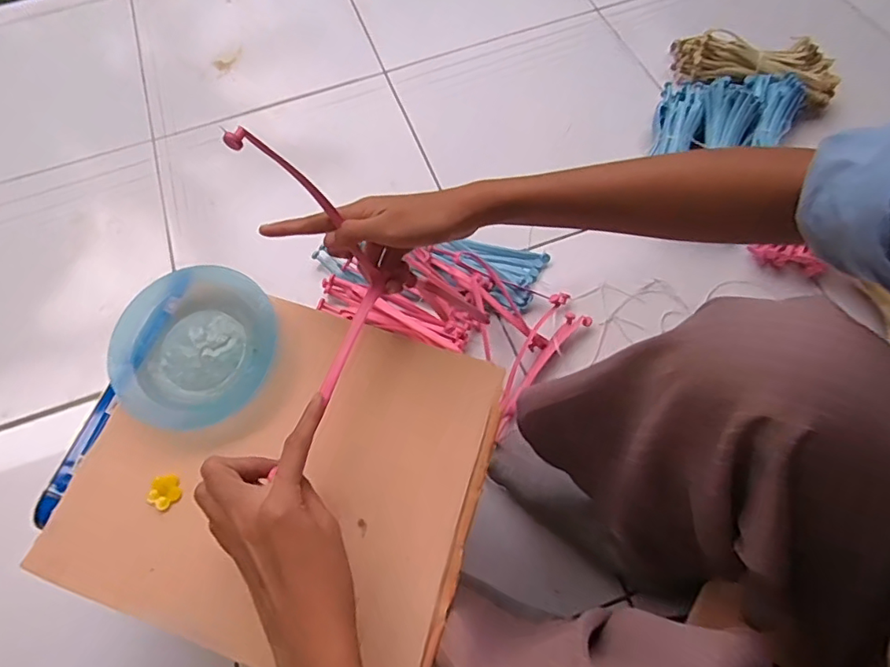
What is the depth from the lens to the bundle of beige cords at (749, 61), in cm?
82.7
